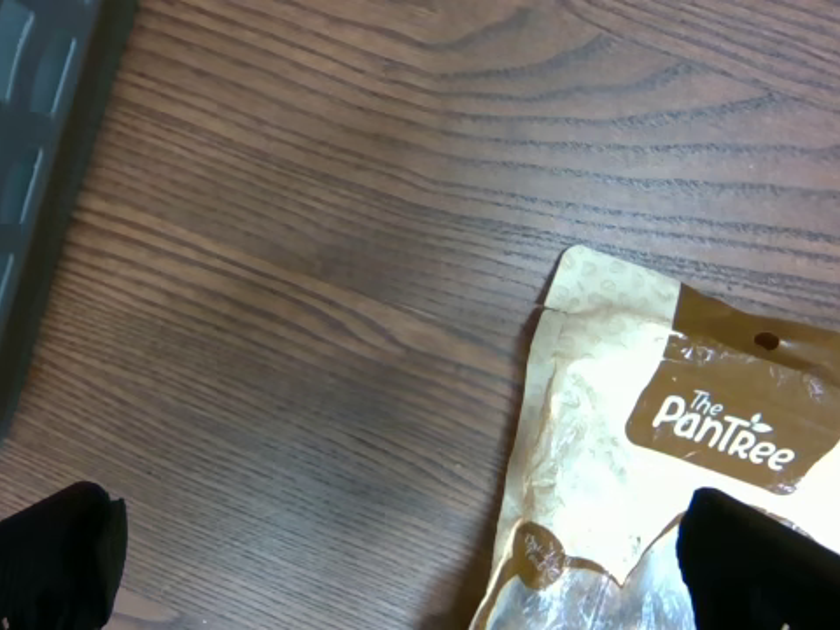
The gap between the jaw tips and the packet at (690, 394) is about 15 centimetres.
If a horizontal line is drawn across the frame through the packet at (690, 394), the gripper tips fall below it.
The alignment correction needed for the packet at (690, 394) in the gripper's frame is 11 centimetres right and 4 centimetres down.
